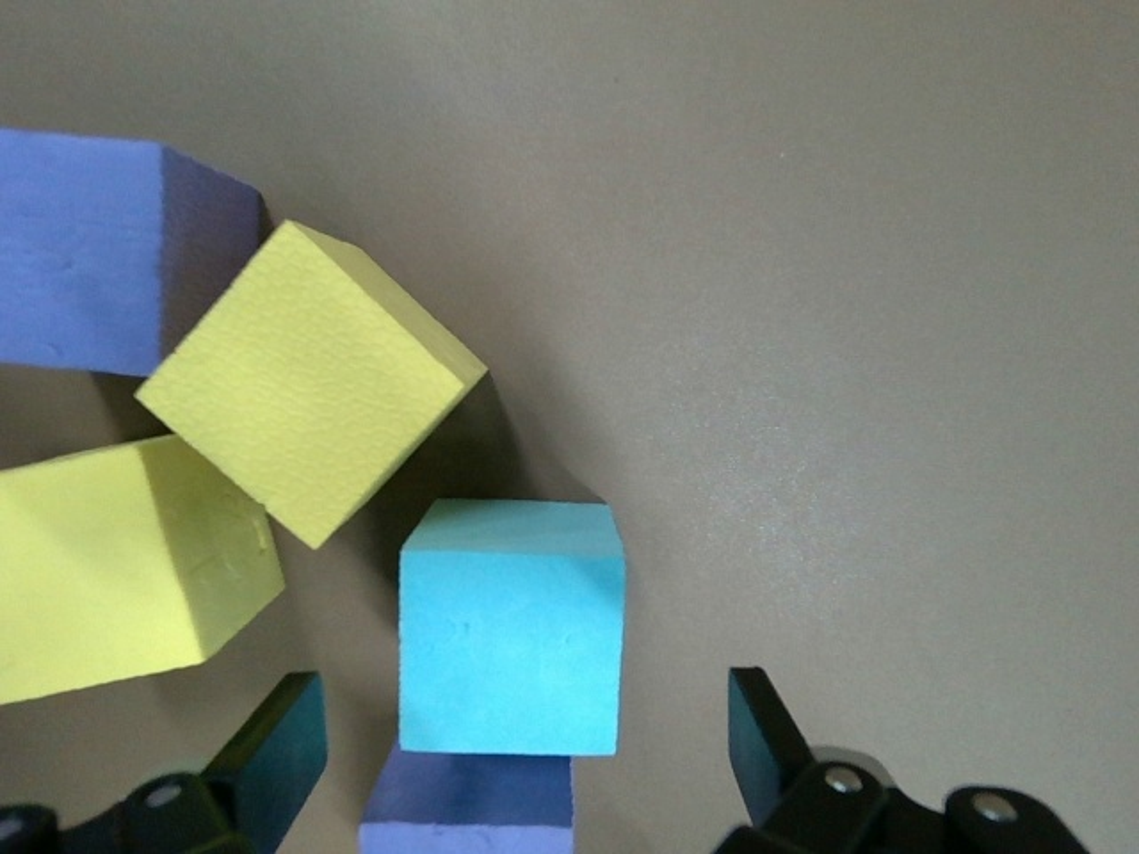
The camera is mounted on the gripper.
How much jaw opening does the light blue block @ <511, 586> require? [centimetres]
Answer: ~6.0 centimetres
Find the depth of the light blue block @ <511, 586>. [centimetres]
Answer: ~18.5 centimetres
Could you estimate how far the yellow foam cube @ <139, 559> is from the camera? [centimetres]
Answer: ~18.3 centimetres
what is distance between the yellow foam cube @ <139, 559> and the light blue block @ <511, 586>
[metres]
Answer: ~0.100 metres
